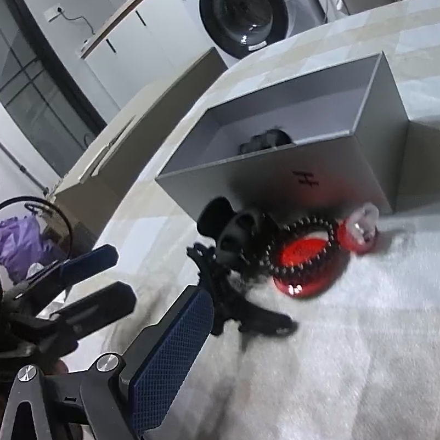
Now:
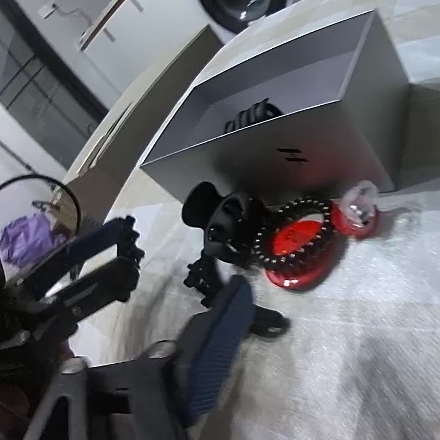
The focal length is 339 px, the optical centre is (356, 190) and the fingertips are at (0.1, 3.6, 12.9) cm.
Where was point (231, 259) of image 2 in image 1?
[241, 269]
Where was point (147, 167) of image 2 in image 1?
[161, 180]
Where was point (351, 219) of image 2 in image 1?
[355, 237]
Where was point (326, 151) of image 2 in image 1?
[336, 176]
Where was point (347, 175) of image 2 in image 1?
[352, 199]
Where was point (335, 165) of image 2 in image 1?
[342, 189]
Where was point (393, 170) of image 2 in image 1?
[391, 196]
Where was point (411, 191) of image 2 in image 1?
[407, 215]
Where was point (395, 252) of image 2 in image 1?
[392, 266]
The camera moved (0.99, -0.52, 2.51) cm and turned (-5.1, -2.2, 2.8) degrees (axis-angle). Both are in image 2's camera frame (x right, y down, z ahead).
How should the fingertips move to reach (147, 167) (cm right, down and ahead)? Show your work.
Match in image 1: (161, 180)
Lens distortion: too large to triangulate
Depth ≈ 21.7 cm
Right of the camera ≈ -15.6 cm
Down from the camera ≈ -1.8 cm
From the fingertips = (right, down, depth) - fingertips = (-15.6, -1.8, 21.7) - (0.1, 3.6, 12.9) = (-15.7, -5.4, 8.8) cm
Would the fingertips close on that exact spot? no
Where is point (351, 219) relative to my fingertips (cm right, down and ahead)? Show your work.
Match in image 1: (355, 237)
Lens distortion: too large to triangulate
Depth ≈ 16.5 cm
Right of the camera = (x - centre x) * depth / focal length = (351 - 356) * 16.5 / 339 = -0.2 cm
Down from the camera = (y - centre y) * depth / focal length = (219 - 190) * 16.5 / 339 = 1.4 cm
From the fingertips = (right, down, depth) - fingertips = (-0.2, 1.4, 16.5) - (0.1, 3.6, 12.9) = (-0.3, -2.2, 3.6) cm
Would the fingertips close on that exact spot? no
